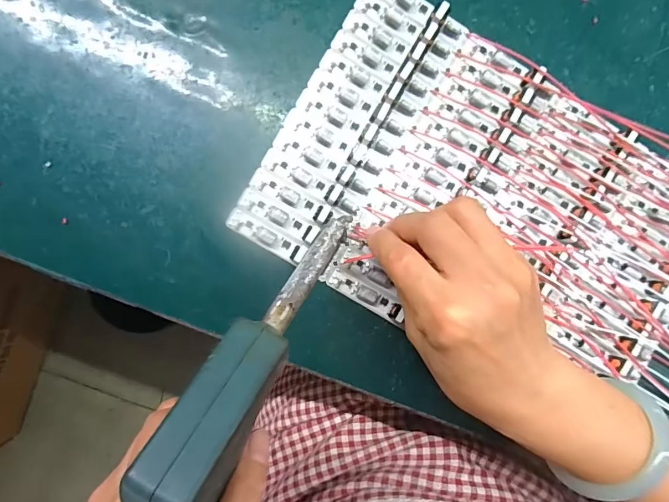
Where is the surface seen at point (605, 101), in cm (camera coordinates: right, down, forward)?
(18.5, -10.1, 30.6)

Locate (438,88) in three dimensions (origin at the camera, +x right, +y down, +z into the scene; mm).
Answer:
(69, -107, 292)

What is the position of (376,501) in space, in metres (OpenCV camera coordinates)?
(0.032, 0.196, 0.317)

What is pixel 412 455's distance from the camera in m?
0.343

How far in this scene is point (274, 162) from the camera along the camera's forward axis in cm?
27.7

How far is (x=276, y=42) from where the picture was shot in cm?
28.0

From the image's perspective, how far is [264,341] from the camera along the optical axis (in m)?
0.179

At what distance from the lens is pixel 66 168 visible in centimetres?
26.2

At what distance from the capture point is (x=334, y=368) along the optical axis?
0.281 metres

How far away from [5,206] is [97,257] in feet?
0.209

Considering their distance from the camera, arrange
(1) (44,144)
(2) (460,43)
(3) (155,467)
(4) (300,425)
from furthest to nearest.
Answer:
(4) (300,425) > (2) (460,43) > (1) (44,144) > (3) (155,467)

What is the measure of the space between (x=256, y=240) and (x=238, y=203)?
0.027m

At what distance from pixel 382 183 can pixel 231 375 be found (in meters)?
0.170

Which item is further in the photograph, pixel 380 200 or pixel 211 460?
pixel 380 200

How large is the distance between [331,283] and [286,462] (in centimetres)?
21.0

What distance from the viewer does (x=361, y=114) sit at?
0.935 ft

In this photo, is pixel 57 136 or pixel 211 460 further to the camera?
pixel 57 136

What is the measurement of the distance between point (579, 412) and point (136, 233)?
276 mm

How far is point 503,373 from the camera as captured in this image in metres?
0.207

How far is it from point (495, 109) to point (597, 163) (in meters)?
0.078

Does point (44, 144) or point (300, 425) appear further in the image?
point (300, 425)

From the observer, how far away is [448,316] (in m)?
0.192

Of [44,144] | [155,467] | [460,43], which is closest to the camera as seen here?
[155,467]
